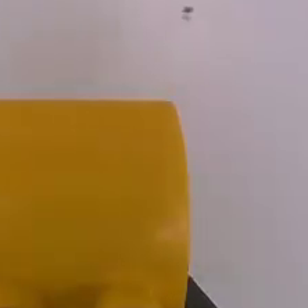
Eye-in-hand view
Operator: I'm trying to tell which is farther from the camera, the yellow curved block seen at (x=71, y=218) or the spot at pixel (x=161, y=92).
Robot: The spot at pixel (x=161, y=92)
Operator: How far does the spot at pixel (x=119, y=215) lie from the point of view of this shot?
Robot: 0.073 m
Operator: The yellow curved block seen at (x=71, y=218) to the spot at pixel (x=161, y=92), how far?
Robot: 0.067 m
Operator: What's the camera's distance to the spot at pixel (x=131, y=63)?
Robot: 0.131 m
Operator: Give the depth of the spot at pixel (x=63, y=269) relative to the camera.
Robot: 0.072 m
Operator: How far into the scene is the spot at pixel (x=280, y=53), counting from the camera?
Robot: 0.136 m
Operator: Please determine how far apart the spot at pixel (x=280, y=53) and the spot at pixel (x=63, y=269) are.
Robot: 0.086 m
